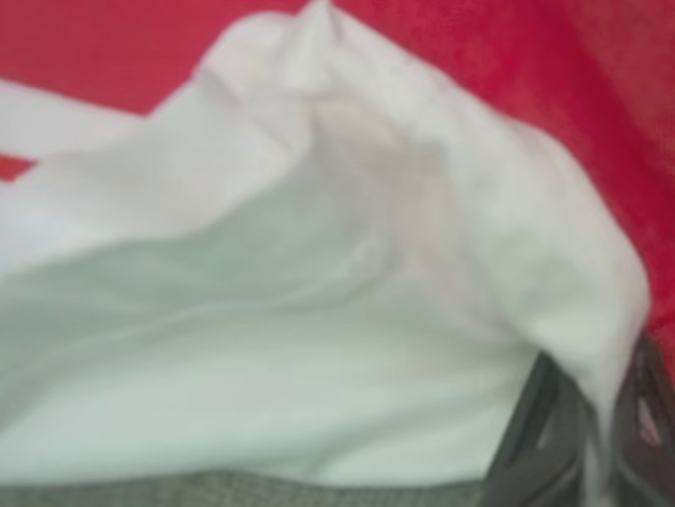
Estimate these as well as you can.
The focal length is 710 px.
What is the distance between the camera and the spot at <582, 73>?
9.2 cm.
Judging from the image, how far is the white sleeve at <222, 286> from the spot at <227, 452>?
2.1 cm.
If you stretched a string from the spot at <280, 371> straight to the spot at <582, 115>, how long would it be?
5.2 cm.
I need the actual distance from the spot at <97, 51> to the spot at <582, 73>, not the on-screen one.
6.7 cm.
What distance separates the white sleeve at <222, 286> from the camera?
9.5 cm.
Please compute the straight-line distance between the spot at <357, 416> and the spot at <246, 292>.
2.0 cm.
